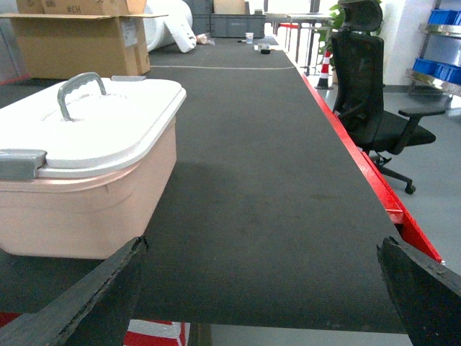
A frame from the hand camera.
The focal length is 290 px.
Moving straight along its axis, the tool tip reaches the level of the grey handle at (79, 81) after 34 centimeters.
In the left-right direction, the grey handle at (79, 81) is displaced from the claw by 23 centimeters left.
